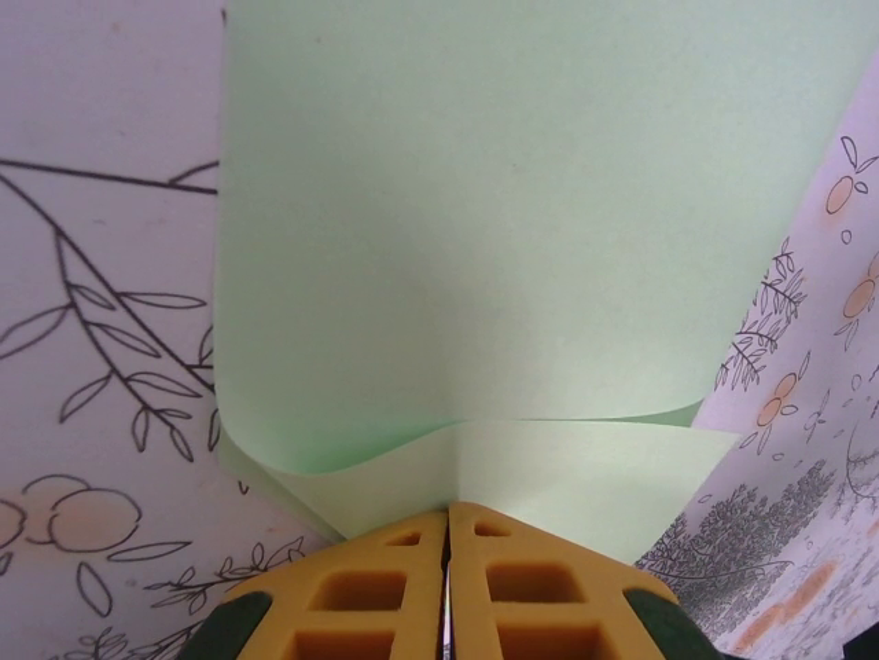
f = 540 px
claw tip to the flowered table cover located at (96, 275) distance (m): 0.068
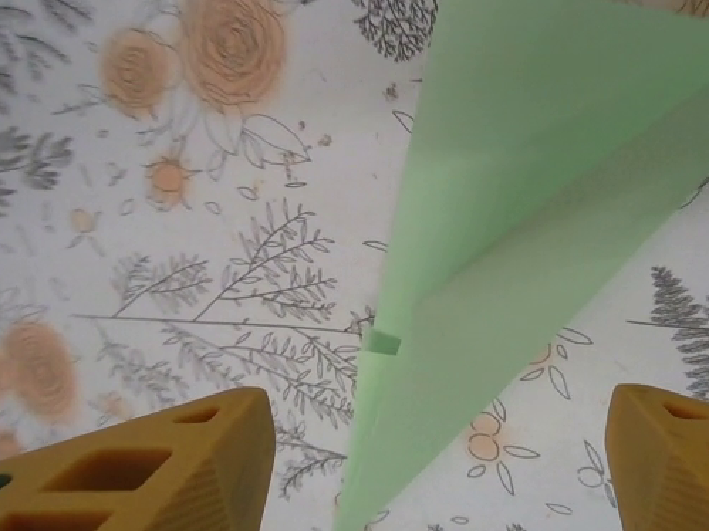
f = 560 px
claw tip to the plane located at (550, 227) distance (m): 0.067
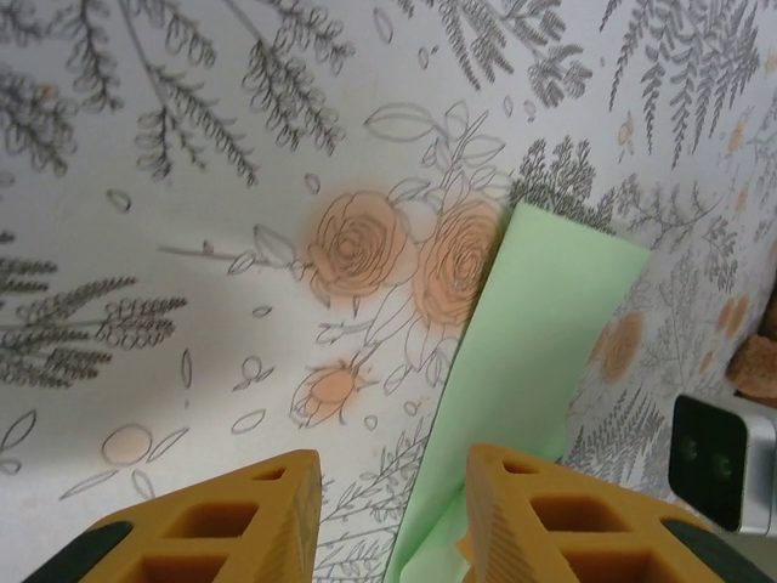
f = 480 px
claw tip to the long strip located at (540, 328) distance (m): 0.110
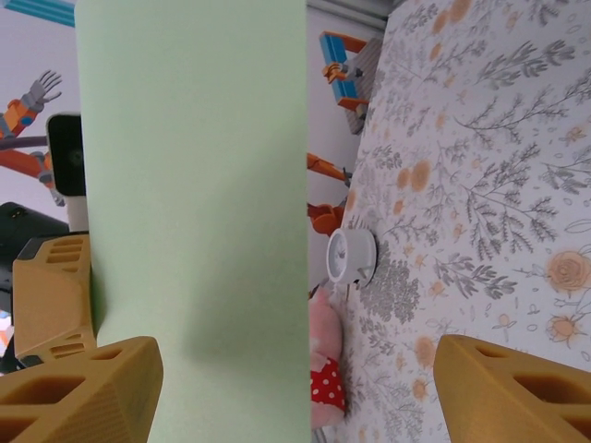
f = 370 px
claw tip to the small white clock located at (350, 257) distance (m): 0.419
